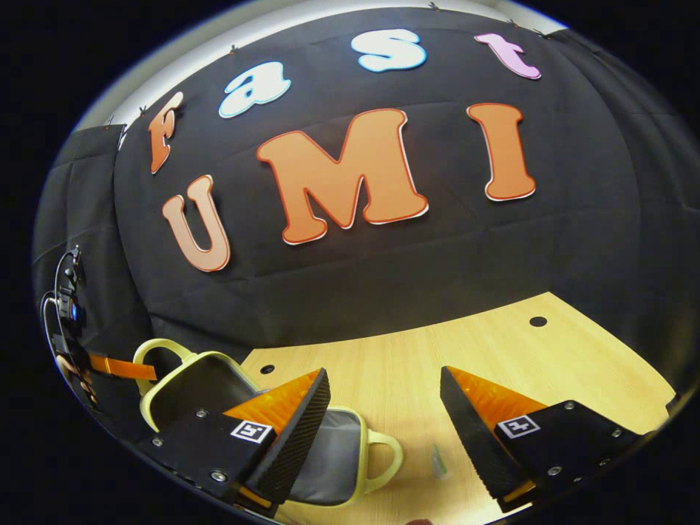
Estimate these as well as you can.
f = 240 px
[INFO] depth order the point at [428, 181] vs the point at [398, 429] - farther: the point at [428, 181]
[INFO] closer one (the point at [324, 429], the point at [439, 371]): the point at [324, 429]
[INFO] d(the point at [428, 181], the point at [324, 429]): 65.8 centimetres
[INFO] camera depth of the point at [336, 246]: 60.2 centimetres
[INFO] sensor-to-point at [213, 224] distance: 60.7 centimetres
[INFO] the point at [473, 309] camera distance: 64.0 centimetres
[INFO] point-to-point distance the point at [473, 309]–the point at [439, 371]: 27.2 centimetres
